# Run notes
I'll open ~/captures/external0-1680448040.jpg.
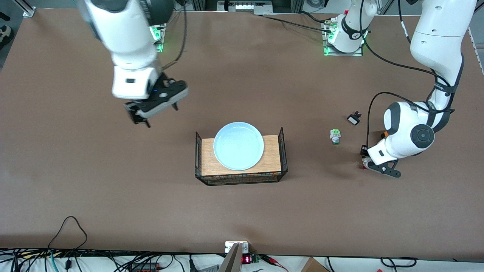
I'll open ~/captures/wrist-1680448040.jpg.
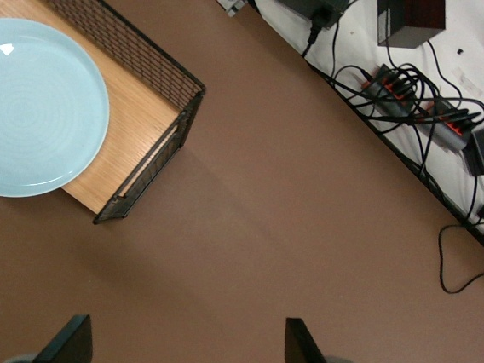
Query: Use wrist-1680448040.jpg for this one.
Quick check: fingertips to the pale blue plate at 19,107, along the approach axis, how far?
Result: The approach depth from the fingertips to the pale blue plate at 19,107 is about 206 millimetres.
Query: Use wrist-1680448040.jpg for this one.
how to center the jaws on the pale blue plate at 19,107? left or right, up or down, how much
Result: For a straight-on approach to the pale blue plate at 19,107, shift the end effector 195 millimetres to the left and 143 millimetres up.
